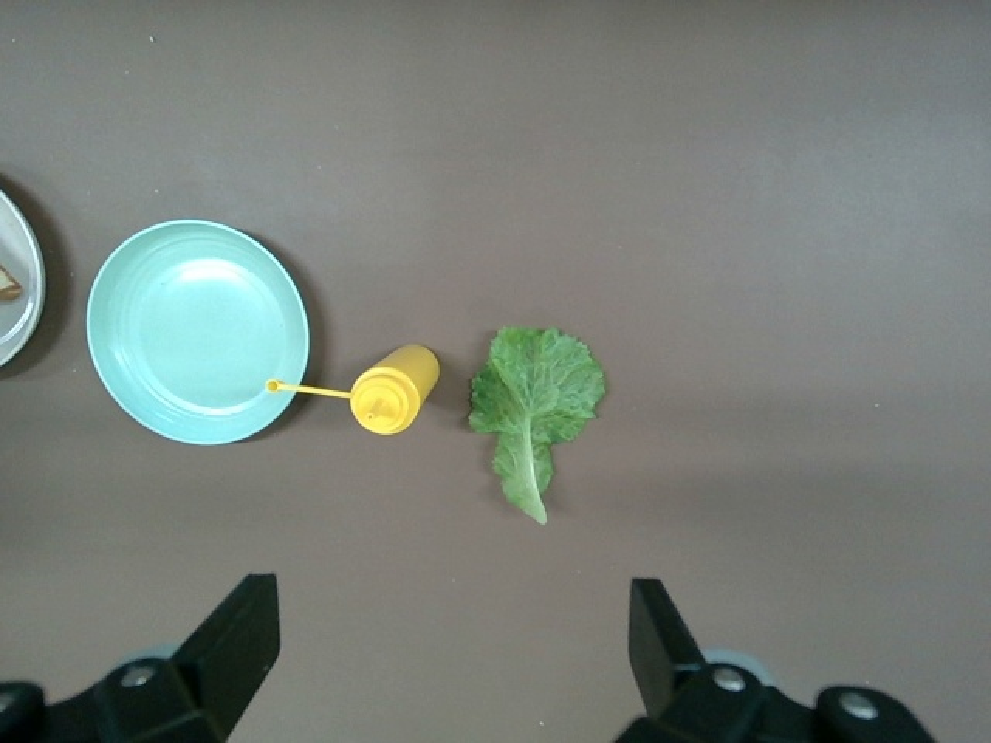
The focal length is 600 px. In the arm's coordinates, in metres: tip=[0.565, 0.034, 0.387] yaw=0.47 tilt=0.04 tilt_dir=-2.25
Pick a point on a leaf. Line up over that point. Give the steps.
Leaf: at (538, 387)
Where the gripper would land: (498, 384)
Gap right in the picture: about 0.035 m
Gap up in the picture: about -0.002 m
Picture right, in the arm's axes = (cos(yaw), sin(yaw)) = (cos(0.47), sin(0.47)) = (0.892, 0.453)
Picture up, in the arm's axes = (-sin(yaw), cos(yaw)) = (-0.453, 0.892)
Move = gap right * picture right + gap up * picture up = 0.035 * (0.892, 0.453) + (-0.002) * (-0.453, 0.892) = (0.032, 0.014) m
Target = tip + move = (0.565, 0.034) + (0.032, 0.014) = (0.597, 0.048) m
Distance to move = sqrt(0.032^2 + 0.014^2) = 0.035 m
Lined up already (within 0.02 m)? 0.035 >= 0.02, so no
